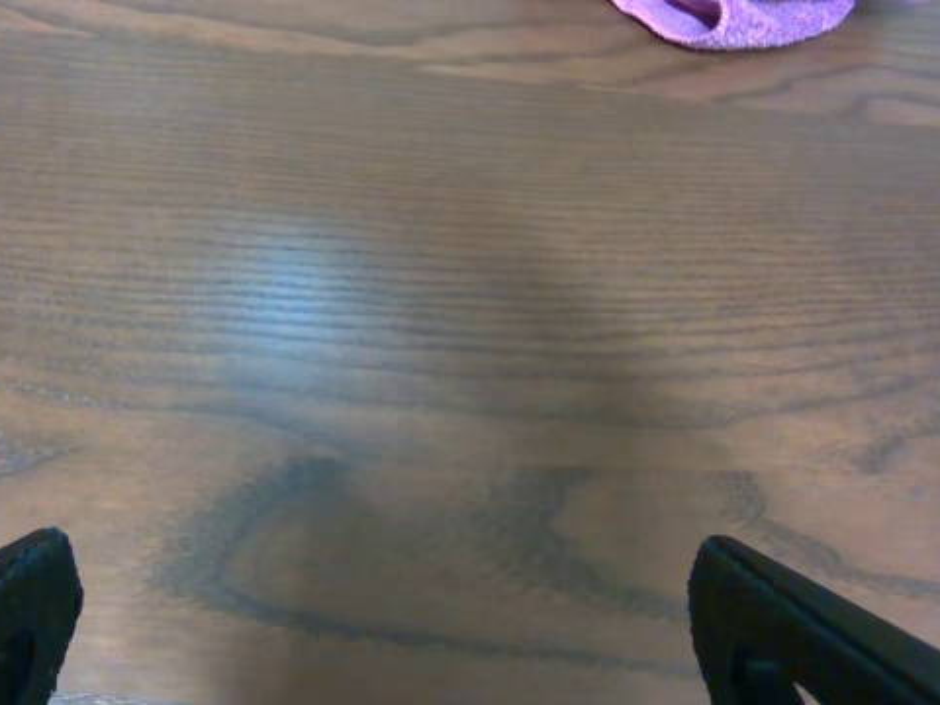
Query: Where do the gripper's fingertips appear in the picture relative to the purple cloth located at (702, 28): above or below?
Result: below
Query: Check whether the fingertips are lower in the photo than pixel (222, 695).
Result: no
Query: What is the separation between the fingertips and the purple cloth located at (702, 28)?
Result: 31.7 cm
